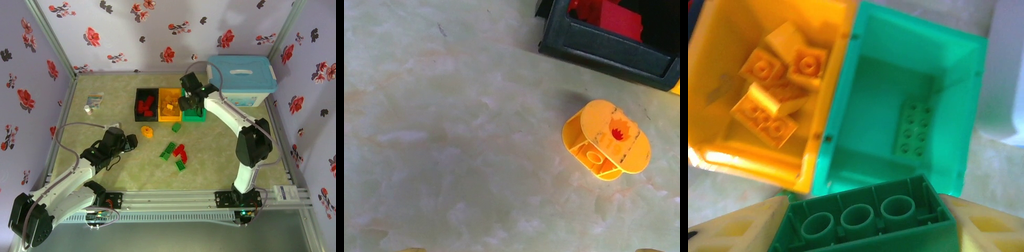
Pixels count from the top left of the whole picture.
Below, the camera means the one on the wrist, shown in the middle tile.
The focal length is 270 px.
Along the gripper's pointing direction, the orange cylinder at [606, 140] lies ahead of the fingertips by 107mm.
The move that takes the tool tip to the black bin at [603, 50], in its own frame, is 53mm to the right, 46mm up and 150mm forward.
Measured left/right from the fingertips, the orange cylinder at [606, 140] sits 53mm to the right.
